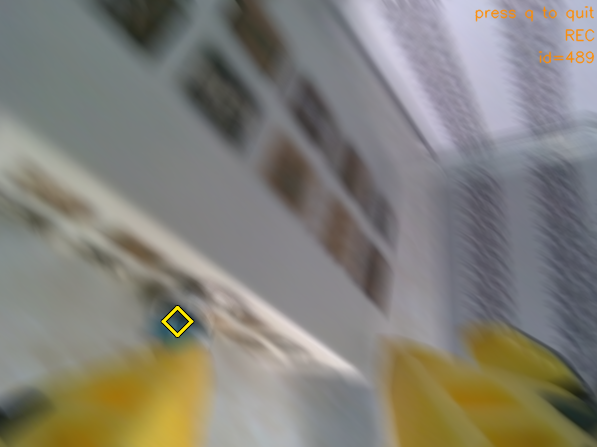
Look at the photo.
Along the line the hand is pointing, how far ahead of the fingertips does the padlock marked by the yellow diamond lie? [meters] 0.076
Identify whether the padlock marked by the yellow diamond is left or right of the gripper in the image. left
